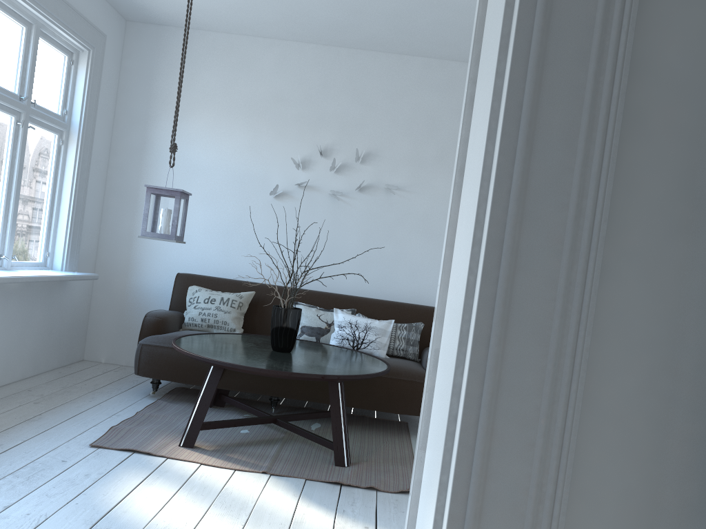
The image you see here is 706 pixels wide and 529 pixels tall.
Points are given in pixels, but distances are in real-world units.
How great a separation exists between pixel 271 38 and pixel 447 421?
4609 mm

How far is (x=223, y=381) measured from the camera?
13.2ft

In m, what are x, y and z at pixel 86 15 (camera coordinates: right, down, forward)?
(-1.91, -1.86, 4.37)

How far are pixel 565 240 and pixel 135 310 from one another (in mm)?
4634

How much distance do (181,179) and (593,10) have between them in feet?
14.7

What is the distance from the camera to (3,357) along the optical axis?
3.92m

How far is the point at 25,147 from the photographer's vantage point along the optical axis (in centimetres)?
400

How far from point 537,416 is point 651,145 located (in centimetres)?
46

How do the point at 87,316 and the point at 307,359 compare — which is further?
the point at 87,316

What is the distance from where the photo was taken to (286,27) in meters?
4.68

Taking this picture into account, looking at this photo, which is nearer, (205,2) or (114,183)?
(205,2)

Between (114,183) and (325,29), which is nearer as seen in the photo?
(325,29)

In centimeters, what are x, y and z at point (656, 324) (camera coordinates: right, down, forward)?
(48, 8, 97)

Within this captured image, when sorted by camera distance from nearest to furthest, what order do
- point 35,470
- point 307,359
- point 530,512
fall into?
1. point 530,512
2. point 35,470
3. point 307,359

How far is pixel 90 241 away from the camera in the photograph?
4901mm

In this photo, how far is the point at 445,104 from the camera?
4920 millimetres

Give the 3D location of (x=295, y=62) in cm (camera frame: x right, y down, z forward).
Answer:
(-47, -173, 496)

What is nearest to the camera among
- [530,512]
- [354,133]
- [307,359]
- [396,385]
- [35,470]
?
[530,512]

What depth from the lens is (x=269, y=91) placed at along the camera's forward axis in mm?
4969

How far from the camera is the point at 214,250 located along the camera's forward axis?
5002 millimetres

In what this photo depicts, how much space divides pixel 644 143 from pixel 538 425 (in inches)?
18.6

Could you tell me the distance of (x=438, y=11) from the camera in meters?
4.04

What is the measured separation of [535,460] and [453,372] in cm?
18
